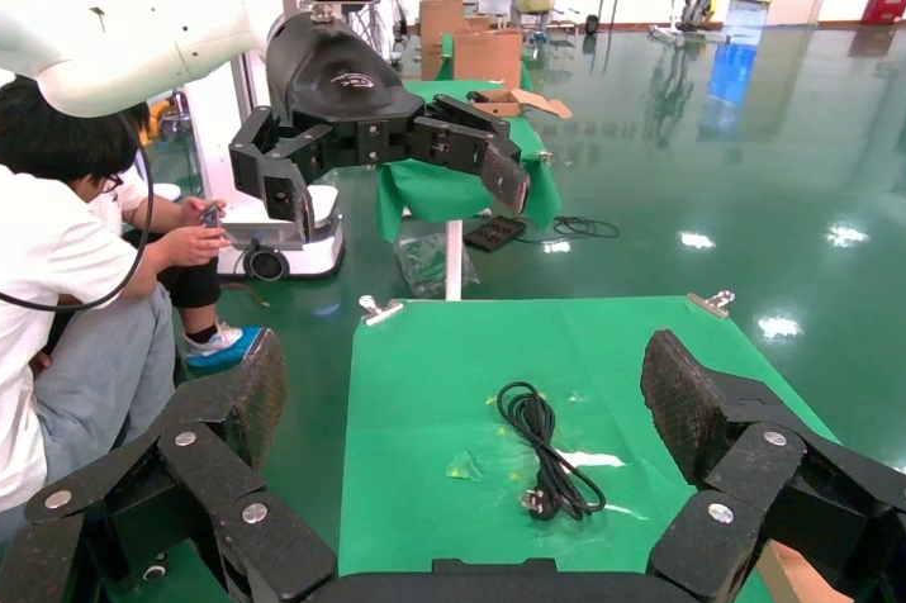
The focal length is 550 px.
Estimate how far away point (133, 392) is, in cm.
107.5
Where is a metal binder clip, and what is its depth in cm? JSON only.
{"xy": [715, 304], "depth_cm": 85.9}
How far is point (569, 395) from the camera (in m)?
0.701
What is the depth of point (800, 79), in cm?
431.8
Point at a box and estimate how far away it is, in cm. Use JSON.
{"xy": [487, 50], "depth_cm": 259.7}
